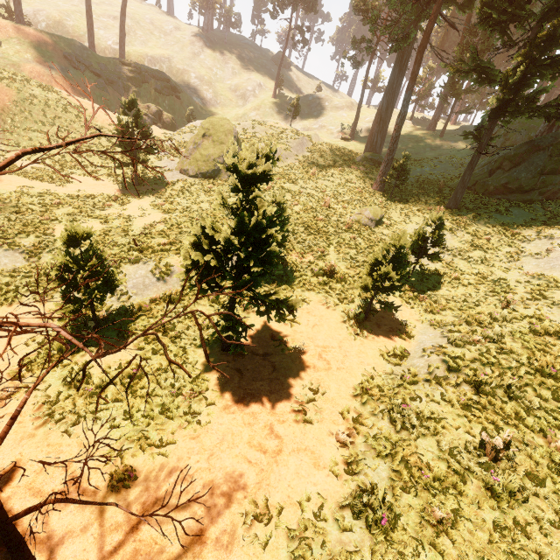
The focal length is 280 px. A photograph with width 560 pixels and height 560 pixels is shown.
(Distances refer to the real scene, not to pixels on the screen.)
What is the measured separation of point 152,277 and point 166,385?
5303mm

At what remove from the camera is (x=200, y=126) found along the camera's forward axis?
2431 centimetres

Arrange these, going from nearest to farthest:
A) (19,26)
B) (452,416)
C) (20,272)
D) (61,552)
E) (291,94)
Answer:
1. (61,552)
2. (452,416)
3. (20,272)
4. (19,26)
5. (291,94)

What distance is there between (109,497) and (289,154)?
95.5 ft

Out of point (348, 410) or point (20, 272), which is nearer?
point (348, 410)

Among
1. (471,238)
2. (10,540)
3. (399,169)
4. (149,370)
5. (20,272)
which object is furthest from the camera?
(399,169)

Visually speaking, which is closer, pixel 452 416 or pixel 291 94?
pixel 452 416

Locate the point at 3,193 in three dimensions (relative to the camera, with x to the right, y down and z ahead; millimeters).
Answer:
(-15236, -4757, 15453)

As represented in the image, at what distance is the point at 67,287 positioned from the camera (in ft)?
28.1

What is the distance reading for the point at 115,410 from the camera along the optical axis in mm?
6836

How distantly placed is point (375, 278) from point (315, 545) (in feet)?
26.6

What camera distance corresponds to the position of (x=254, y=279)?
6.54 m

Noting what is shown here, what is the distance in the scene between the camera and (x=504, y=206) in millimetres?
20984

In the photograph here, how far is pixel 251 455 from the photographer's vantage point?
6.31 metres

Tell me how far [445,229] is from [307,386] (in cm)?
1459

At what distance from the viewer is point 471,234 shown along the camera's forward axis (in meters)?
17.1

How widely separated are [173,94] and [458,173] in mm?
42171

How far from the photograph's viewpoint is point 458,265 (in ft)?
49.2

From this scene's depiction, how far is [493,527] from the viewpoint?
4.85 metres

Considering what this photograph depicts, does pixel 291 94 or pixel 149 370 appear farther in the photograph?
pixel 291 94

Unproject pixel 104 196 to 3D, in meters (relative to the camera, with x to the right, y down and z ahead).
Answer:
(-11.88, -5.66, 18.95)

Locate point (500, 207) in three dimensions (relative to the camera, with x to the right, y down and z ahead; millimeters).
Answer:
(16198, -5313, 20609)

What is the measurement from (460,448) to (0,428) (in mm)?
10190
